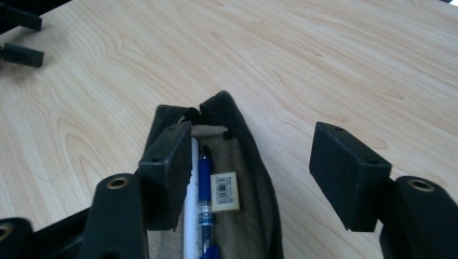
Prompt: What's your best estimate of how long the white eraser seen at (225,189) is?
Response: 1.3 in.

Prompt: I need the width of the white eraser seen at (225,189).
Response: 0.9 in.

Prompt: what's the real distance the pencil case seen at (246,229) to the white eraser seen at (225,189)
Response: 1.5 in.

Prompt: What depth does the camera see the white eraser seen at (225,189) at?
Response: 8.2 in.

